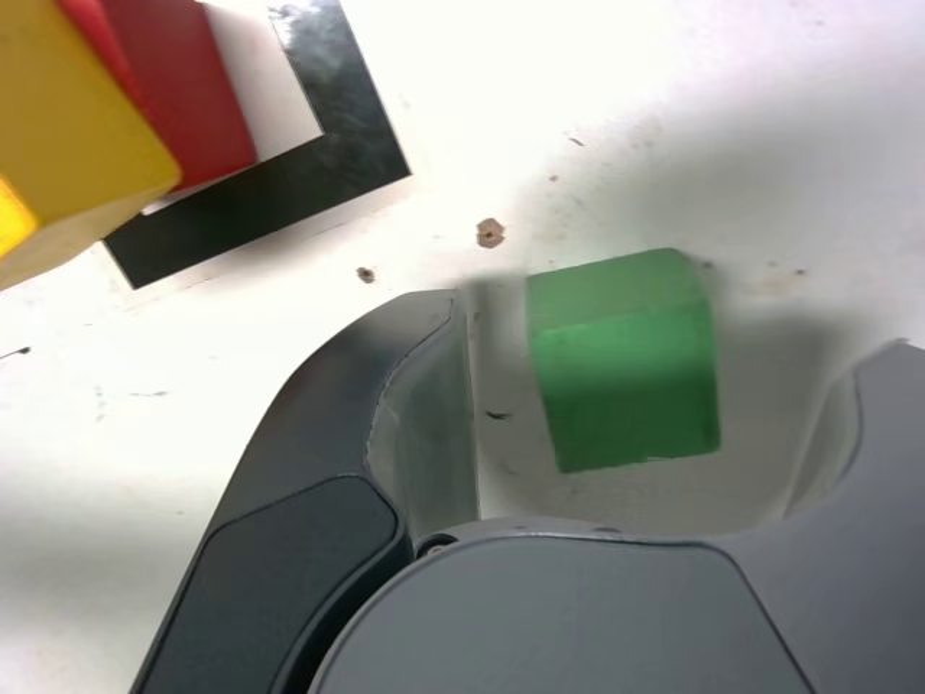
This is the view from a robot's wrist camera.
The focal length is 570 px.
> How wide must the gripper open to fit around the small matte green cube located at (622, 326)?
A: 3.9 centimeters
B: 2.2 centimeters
A
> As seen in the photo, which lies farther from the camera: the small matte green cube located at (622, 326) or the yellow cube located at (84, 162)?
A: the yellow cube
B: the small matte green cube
B
